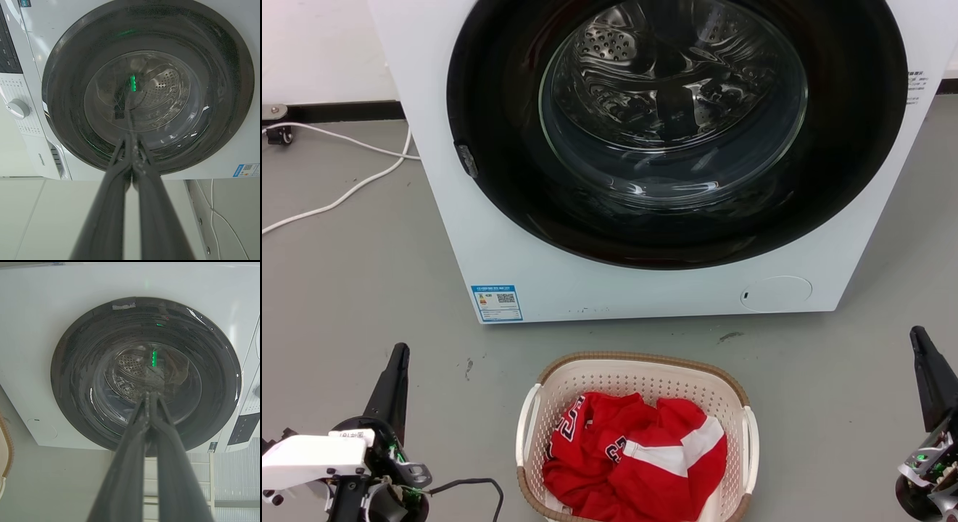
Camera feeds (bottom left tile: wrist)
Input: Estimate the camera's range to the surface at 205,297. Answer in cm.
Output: About 32.9 centimeters.
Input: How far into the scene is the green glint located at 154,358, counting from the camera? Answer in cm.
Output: The depth is 45.7 centimeters.
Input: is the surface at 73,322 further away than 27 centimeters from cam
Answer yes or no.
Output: yes
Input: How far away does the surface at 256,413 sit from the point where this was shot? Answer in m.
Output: It's roughly 0.494 meters from the lens.
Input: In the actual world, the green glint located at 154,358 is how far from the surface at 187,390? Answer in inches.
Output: I get 5.3 inches.
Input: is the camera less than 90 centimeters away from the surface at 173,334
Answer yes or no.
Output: yes
